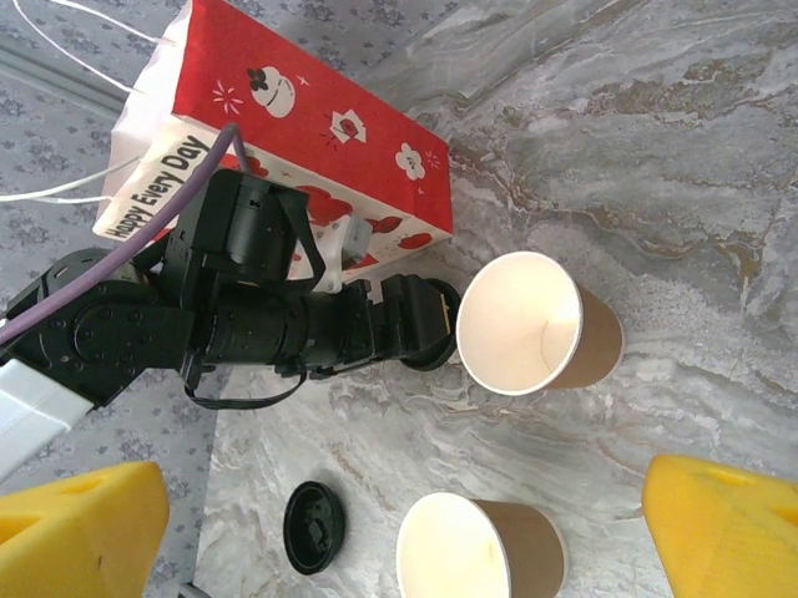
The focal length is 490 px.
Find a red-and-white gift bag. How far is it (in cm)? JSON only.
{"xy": [322, 137], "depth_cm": 38.5}
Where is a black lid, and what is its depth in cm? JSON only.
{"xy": [314, 523], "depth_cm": 52.4}
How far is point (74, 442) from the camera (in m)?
0.675
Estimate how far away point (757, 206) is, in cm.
29.3
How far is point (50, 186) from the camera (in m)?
0.704
